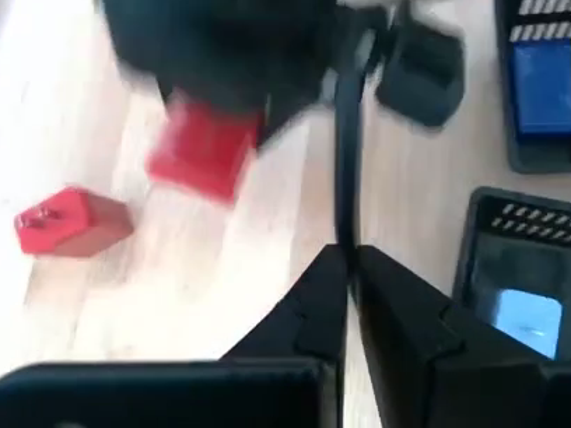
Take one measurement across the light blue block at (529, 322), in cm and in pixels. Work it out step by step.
Physical span ~ 3.1 cm
Endpoints: (491, 313), (559, 330)
Span in pixels = sqrt((559 - 491)**2 + (330 - 313)**2) = 70 px
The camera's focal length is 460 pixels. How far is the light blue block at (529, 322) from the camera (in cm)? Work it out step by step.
Distance from the camera = focal length * physical span / span in pixels = 460 * 3.1 / 70 = 20.4 cm
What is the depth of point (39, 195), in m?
0.34
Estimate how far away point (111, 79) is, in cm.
34.9
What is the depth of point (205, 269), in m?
0.30
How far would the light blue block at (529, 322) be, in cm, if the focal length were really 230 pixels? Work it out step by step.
Distance from the camera = focal length * physical span / span in pixels = 230 * 3.1 / 70 = 10.2 cm
